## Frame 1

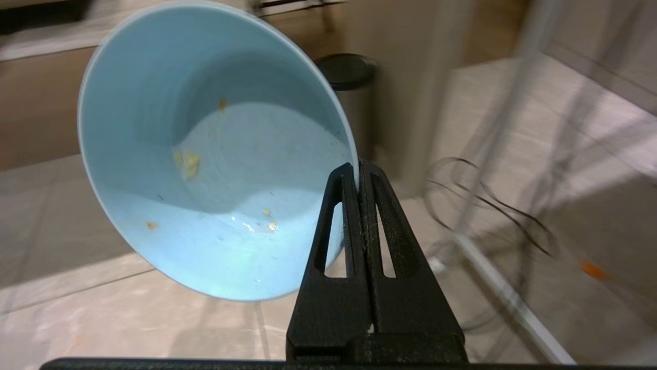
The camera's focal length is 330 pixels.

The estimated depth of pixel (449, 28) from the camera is 25.9 inches.
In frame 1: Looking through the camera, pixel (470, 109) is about 51.8 inches away.
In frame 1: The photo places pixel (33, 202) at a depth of 42.5 inches.
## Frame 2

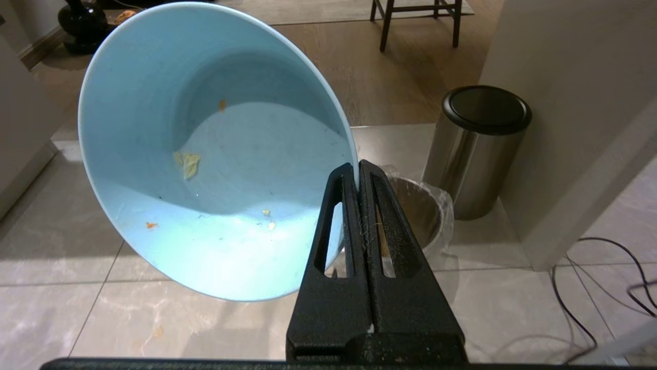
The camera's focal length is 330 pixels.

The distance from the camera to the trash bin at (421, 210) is 25.2 inches.
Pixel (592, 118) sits 24.8 inches from the camera.
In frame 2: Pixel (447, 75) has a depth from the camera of 61.5 inches.
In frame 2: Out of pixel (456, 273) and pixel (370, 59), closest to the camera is pixel (456, 273).
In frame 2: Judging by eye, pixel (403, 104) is 55.2 inches from the camera.
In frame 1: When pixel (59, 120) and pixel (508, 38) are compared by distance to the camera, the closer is pixel (59, 120).
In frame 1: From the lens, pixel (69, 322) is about 31.2 inches away.
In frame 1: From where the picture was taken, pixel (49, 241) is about 38.0 inches away.
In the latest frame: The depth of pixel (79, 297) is 32.7 inches.
